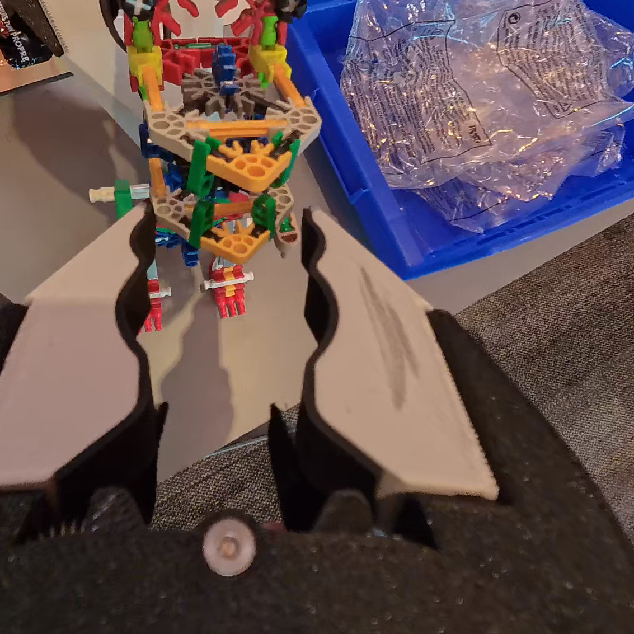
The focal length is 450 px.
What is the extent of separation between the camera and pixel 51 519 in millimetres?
59

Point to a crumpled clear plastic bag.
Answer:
(498, 82)

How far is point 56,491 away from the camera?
0.195 feet

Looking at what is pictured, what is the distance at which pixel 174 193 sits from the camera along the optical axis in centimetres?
12.4

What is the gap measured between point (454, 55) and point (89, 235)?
29.3cm

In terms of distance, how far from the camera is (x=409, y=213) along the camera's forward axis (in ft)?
1.170

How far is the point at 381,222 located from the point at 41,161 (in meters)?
0.234

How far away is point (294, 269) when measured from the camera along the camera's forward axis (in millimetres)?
323

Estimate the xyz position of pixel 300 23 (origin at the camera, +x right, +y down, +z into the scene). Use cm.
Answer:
(-1.3, -20.4, 29.2)

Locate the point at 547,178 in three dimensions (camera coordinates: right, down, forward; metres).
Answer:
(0.153, -0.099, 0.337)

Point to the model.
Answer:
(219, 117)

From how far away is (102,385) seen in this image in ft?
0.236

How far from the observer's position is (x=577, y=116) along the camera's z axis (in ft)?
1.048

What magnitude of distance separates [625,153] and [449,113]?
207 mm

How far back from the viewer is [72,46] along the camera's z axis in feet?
0.461

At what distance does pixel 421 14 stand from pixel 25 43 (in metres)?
0.281
